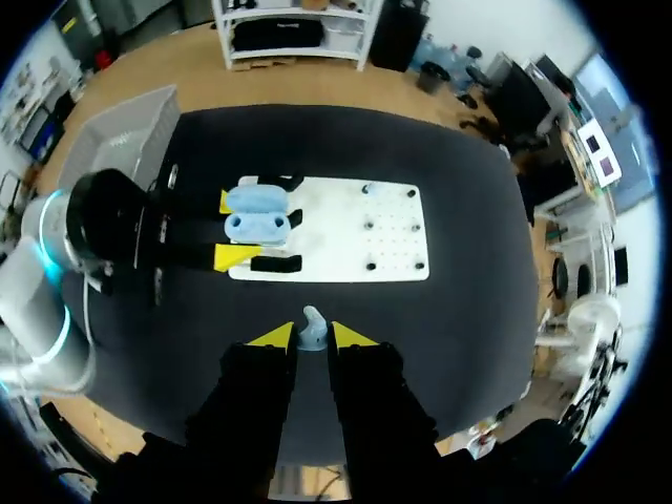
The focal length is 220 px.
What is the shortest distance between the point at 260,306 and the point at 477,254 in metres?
0.381

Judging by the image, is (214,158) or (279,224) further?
(214,158)

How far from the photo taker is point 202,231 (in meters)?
0.307

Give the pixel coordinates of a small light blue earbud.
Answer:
(311, 326)

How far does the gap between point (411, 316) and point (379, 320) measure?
0.052 m

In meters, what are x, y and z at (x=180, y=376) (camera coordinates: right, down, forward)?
(-0.222, 0.207, 0.252)

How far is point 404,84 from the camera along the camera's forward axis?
146.6 cm

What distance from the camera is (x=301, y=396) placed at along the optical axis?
0.267m

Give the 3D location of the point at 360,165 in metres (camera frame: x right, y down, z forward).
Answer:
(0.066, -0.135, 0.356)

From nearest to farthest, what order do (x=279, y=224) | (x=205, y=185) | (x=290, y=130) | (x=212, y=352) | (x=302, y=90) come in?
(x=279, y=224), (x=212, y=352), (x=205, y=185), (x=290, y=130), (x=302, y=90)

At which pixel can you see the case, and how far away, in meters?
(258, 214), 0.161 meters

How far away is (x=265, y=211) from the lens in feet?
0.533

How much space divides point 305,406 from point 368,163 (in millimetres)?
404

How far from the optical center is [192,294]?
0.932 ft

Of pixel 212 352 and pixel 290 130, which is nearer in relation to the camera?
pixel 212 352

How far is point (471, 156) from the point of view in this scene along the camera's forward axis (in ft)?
1.304

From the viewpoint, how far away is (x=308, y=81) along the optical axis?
4.549 ft

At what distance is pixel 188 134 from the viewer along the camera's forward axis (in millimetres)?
346

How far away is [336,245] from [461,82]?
2.341 m
